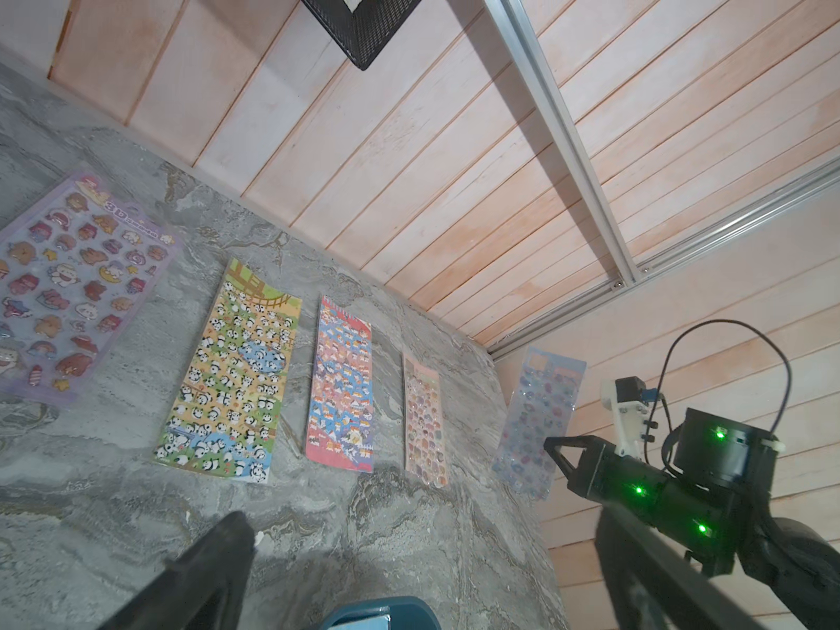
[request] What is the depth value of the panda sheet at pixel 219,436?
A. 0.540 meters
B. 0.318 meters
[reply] B
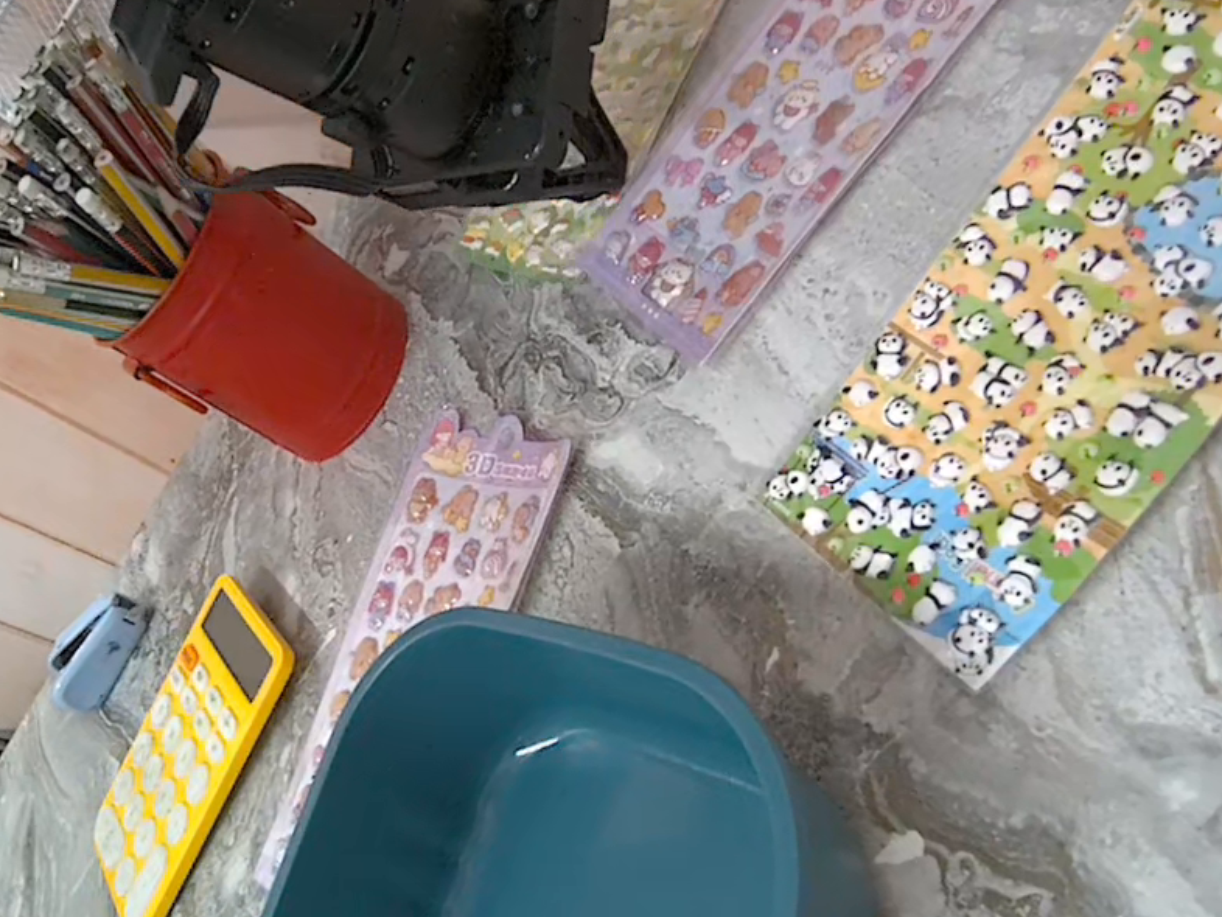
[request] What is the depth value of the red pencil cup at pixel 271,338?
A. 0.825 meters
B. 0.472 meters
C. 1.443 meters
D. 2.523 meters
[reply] B
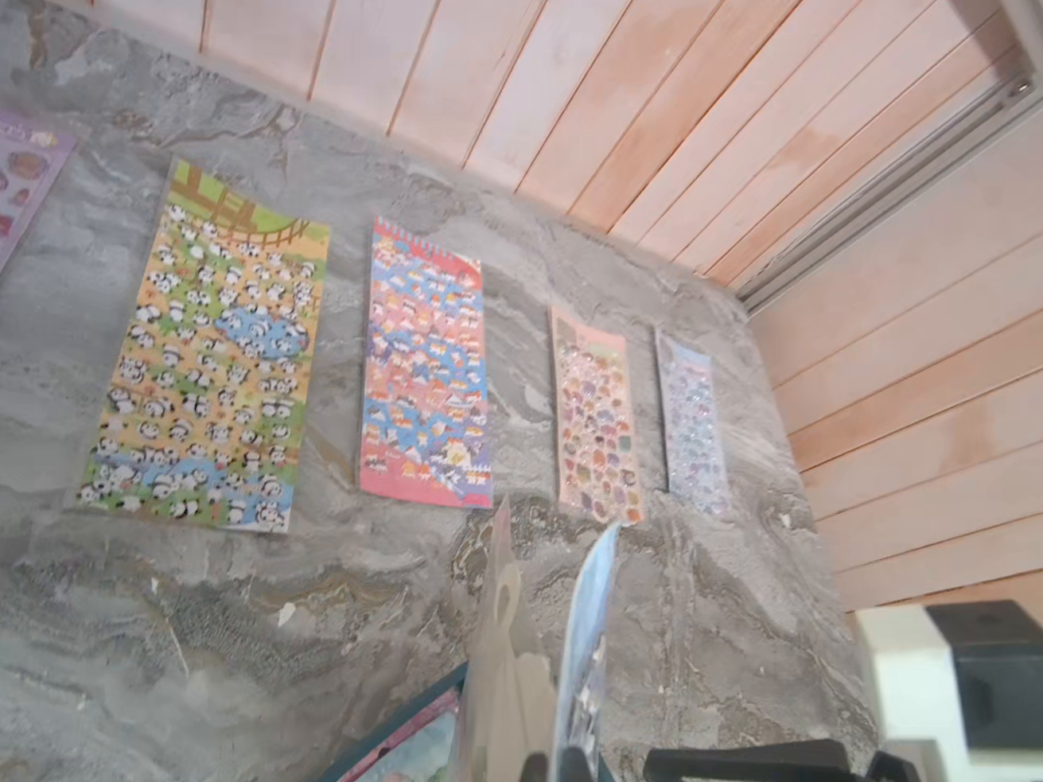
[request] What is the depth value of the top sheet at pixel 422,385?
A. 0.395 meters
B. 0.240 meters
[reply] A
